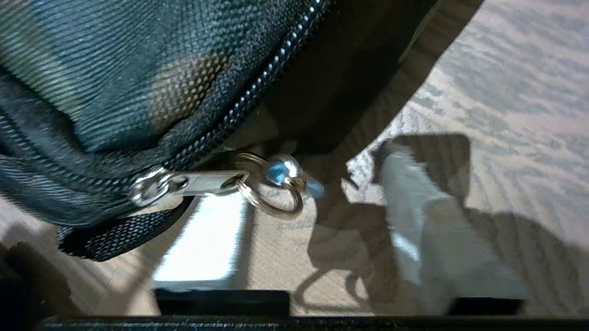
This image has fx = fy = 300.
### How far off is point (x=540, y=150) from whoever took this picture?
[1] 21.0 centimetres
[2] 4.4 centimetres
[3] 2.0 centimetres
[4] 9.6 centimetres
1

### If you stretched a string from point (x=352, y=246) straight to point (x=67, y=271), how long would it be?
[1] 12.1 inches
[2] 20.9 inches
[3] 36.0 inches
1

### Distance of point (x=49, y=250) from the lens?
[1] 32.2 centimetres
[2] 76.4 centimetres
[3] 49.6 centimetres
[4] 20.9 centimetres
1

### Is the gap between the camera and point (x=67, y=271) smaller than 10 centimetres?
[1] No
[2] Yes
1

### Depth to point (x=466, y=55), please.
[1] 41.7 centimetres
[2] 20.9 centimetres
2

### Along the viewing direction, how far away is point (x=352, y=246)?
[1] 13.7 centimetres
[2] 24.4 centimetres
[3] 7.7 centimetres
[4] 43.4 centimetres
2

